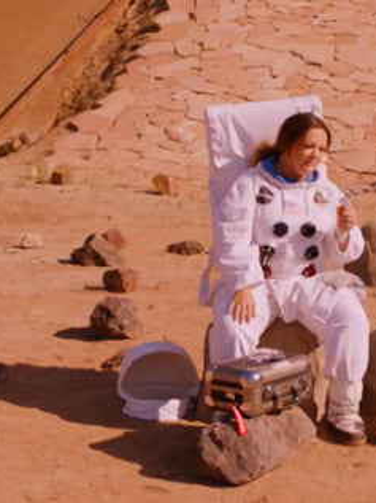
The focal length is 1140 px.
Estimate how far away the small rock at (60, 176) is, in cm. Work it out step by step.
Edge pixels: (49, 176), (72, 176)
Actual span ≈ 22.6 cm
Apparent span = 72 − 49 = 23 px
Depth = focal length × actual span / apparent span = 1140 × 22.6 / 23 = 1120.2 cm
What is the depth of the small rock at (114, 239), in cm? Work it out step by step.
Edge pixels: (105, 230), (125, 246)
Actual span ≈ 20.8 cm
Apparent span = √((125 − 105)² + (246 − 230)²) = 26 px
Depth = focal length × actual span / apparent span = 1140 × 20.8 / 26 = 912.0 cm
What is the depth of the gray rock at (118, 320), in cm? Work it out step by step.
Edge pixels: (89, 320), (141, 320)
Actual span ≈ 30.6 cm
Apparent span = 141 − 89 = 52 px
Depth = focal length × actual span / apparent span = 1140 × 30.6 / 52 = 670.8 cm
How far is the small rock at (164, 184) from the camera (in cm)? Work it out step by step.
Edge pixels: (152, 177), (177, 193)
Actual span ≈ 29.2 cm
Apparent span = √((177 − 152)² + (193 − 177)²) = 30 px
Depth = focal length × actual span / apparent span = 1140 × 29.2 / 30 = 1109.6 cm
